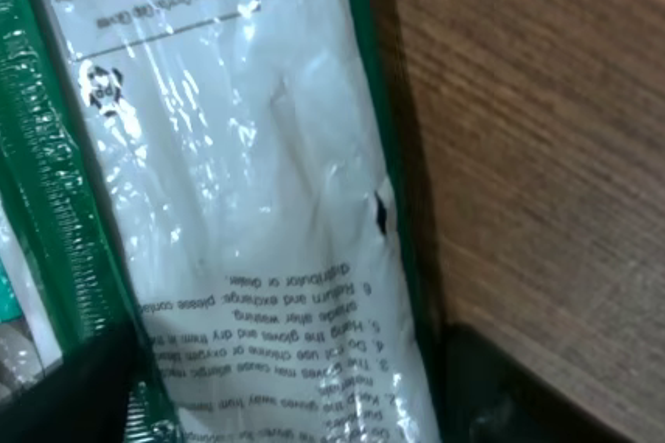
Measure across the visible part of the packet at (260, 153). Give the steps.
True size ≈ 4.5 cm
Opposite edges: (105, 184), (378, 131)
Apparent size = √((378 − 105)² + (184 − 131)²) = 278 px
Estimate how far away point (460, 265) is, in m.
0.093
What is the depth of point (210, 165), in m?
0.078
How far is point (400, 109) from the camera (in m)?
0.089
